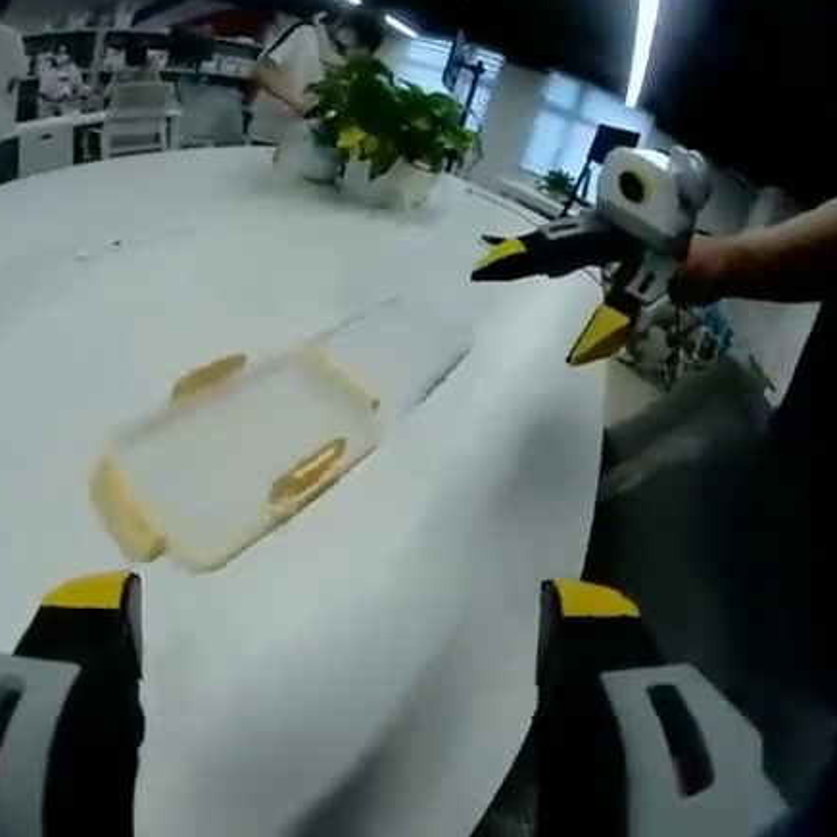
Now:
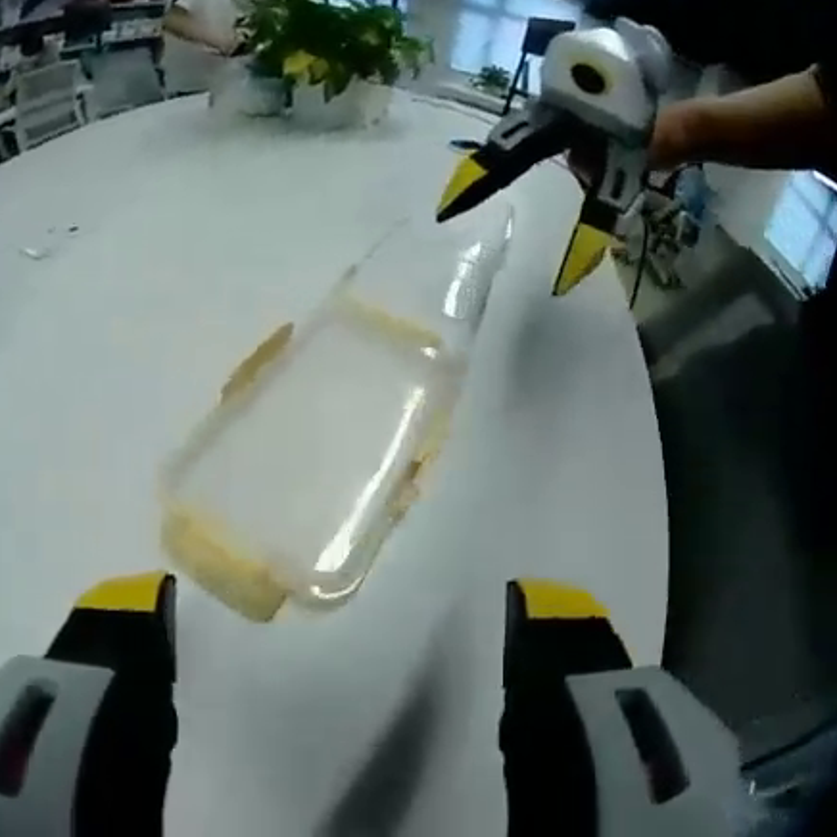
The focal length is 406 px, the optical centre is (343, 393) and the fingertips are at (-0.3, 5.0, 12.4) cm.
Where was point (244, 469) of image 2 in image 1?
[173, 456]
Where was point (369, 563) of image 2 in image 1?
[241, 550]
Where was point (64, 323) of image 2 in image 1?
[87, 315]
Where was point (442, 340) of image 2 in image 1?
[381, 405]
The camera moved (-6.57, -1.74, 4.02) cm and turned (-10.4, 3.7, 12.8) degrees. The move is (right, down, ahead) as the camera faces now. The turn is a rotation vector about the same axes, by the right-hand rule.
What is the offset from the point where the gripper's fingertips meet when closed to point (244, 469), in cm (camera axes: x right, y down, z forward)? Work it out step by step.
Match in image 1: (173, 456)
Lens distortion: too large to triangulate
Depth ~ 19.9 cm
Right of the camera ~ -5.0 cm
Down from the camera ~ 3.8 cm
From the fingertips = (right, down, depth) - fingertips = (-5.0, 3.8, 19.9) - (-0.3, 5.0, 12.4) = (-4.7, -1.2, 7.5) cm
Is that point where the fingertips would close? no
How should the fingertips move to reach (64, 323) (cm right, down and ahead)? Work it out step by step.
Match in image 1: (87, 315)
Lens distortion: too large to triangulate
Depth ~ 25.0 cm
Right of the camera ~ -21.1 cm
Down from the camera ~ -5.3 cm
From the fingertips = (right, down, depth) - fingertips = (-21.1, -5.3, 25.0) - (-0.3, 5.0, 12.4) = (-20.8, -10.3, 12.6) cm
Is that point where the fingertips would close? no
